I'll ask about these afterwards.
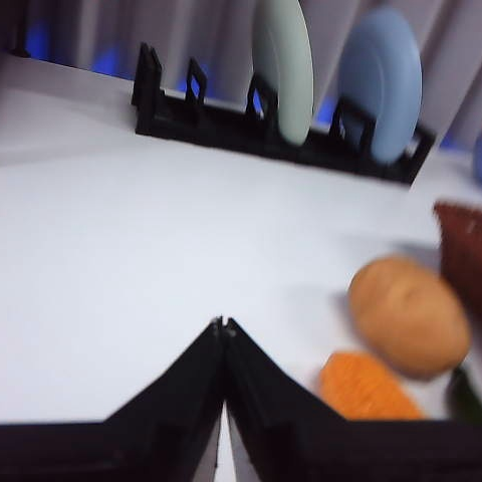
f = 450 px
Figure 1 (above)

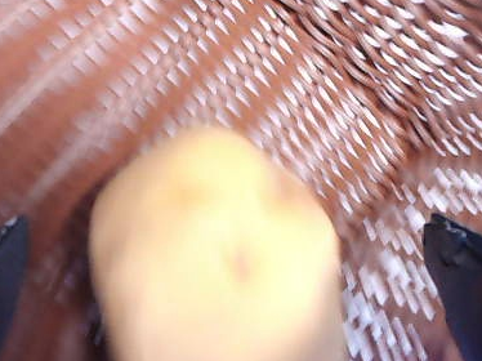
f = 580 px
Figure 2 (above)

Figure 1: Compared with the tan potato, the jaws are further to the left in the image.
